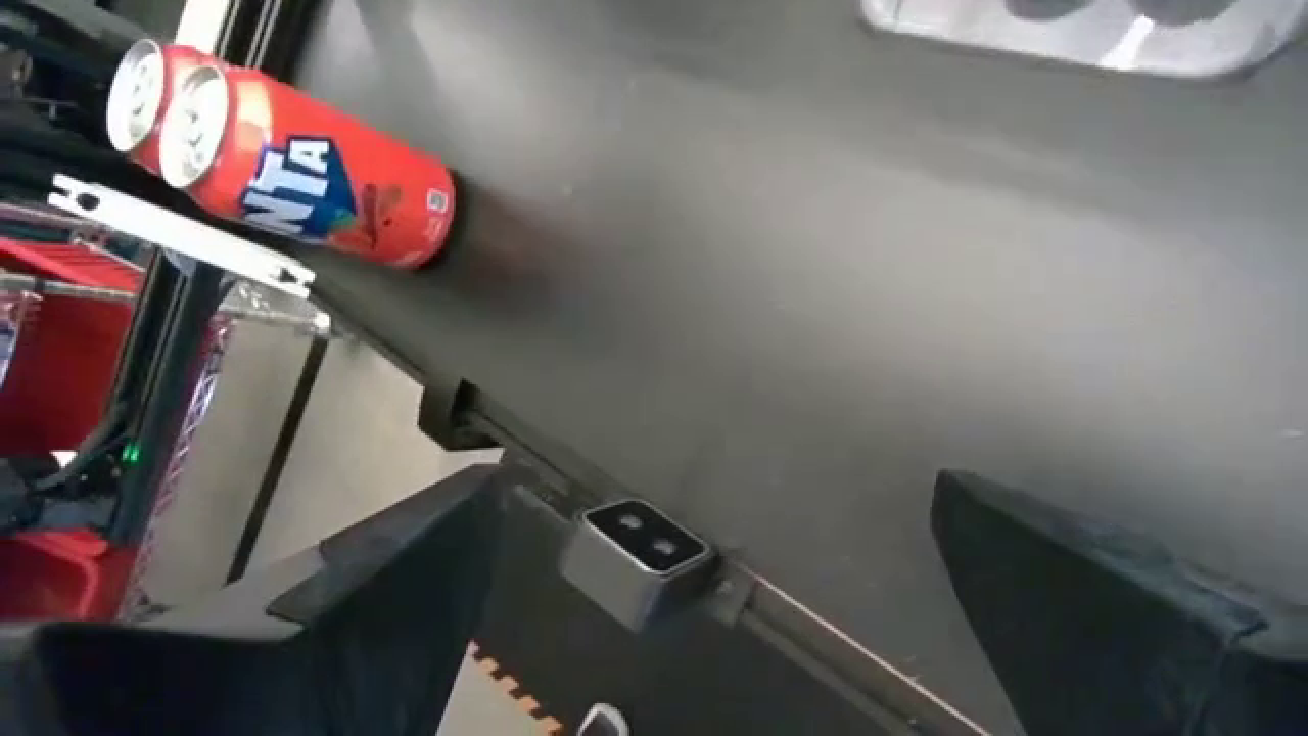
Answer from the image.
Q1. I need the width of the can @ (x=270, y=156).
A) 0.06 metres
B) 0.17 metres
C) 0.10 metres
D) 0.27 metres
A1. A

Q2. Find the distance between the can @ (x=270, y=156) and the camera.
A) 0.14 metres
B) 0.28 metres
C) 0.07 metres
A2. B

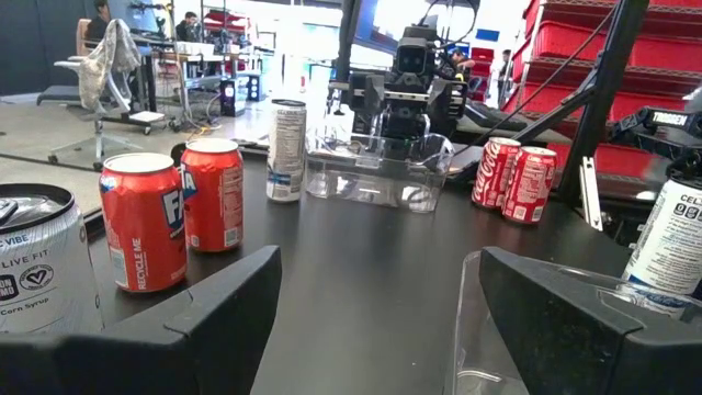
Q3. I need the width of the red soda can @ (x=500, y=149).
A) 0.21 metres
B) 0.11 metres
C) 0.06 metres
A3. C

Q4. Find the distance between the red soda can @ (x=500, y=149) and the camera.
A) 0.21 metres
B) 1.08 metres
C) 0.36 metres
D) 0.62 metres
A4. D

